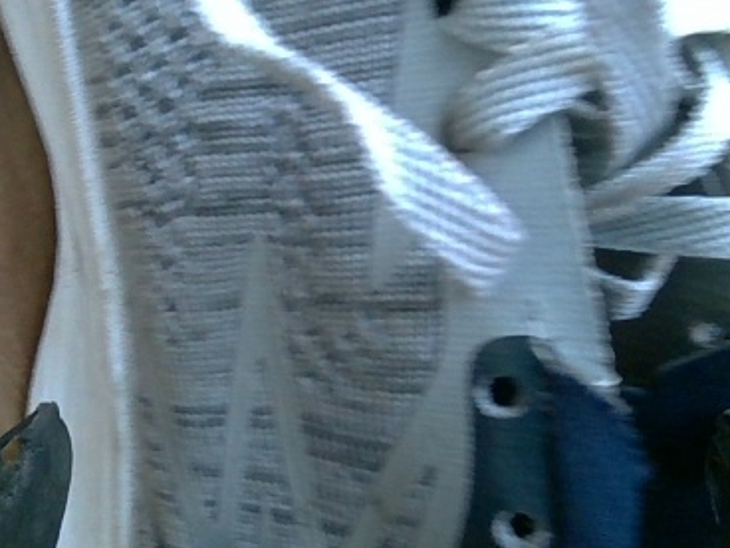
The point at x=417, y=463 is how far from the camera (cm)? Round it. about 9 cm
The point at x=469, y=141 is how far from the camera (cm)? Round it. about 8 cm
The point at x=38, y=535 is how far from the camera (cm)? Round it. about 9 cm
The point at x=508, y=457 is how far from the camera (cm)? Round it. about 8 cm
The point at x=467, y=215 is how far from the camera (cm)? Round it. about 8 cm
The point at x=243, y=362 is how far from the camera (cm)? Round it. about 10 cm
